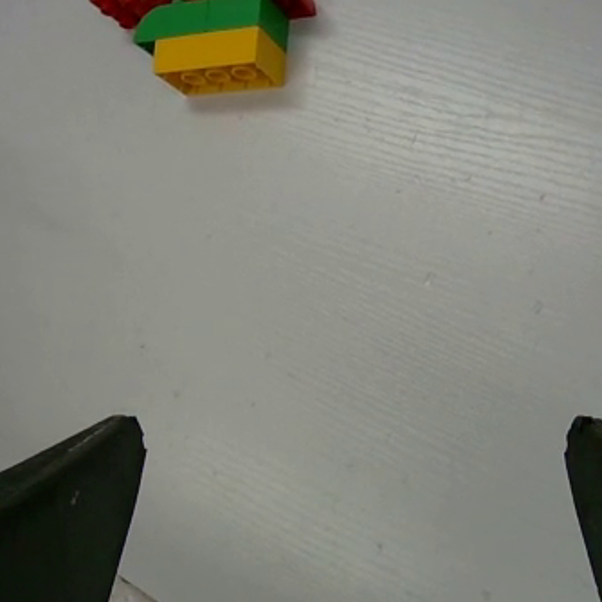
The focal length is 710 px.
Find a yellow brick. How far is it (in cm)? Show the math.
Position in the image: (235, 60)
Edges: (153, 68), (283, 55)
Apparent size = sqrt((283 - 153)^2 + (68 - 55)^2) = 131 px
Actual size ≈ 7.0 cm
Distance = focal length * actual size / apparent size = 710 * 7.0 / 131 = 37.9 cm
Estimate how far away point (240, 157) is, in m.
0.390
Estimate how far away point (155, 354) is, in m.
0.398
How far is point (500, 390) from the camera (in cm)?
32.5
